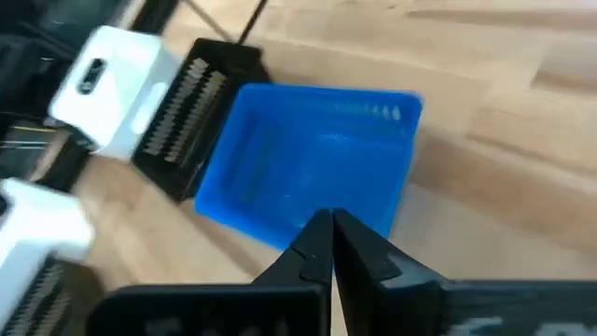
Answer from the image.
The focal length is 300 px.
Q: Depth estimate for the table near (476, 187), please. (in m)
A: Its depth is about 0.202 meters.
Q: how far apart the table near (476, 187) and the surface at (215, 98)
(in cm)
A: It comes to 29.8 centimeters.
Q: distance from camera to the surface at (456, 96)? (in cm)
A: Approximately 22.8 centimeters.
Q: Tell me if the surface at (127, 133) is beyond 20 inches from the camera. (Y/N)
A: N.
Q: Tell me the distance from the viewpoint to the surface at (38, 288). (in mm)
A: It's about 373 millimeters away.
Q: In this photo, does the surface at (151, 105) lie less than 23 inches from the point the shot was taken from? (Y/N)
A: Y.
